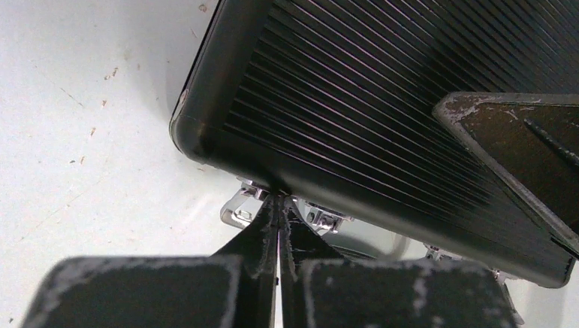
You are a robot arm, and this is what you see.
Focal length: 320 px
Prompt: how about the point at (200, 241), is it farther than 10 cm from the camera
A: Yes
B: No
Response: A

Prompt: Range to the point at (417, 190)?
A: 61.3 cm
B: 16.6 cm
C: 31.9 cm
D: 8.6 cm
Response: B

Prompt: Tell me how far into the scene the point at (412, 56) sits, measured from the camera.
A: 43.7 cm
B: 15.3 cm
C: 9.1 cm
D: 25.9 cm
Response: B

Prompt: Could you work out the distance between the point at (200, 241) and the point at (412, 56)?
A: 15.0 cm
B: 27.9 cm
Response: A

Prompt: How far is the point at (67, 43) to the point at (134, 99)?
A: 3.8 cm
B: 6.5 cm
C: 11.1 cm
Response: A

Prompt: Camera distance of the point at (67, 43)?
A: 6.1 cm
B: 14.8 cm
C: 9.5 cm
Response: B

